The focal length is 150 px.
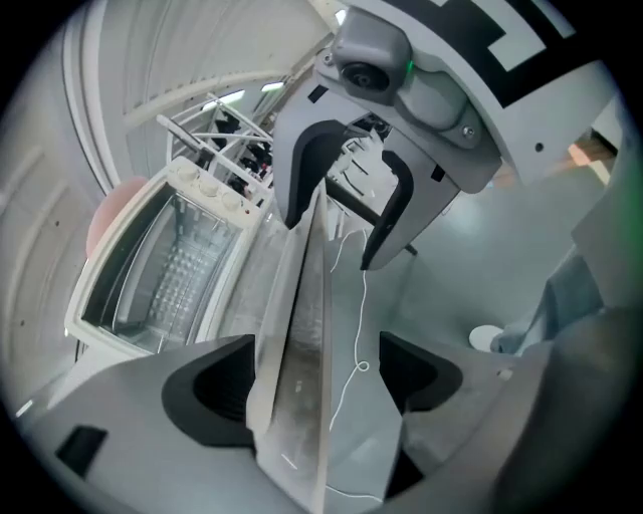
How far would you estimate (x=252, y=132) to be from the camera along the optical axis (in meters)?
1.087

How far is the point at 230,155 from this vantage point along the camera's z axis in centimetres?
105.8

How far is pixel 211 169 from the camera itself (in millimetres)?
882

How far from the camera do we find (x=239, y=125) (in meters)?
1.061

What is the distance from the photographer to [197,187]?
260 millimetres

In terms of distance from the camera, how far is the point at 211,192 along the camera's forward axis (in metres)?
0.282

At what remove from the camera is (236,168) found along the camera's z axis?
35.43 inches
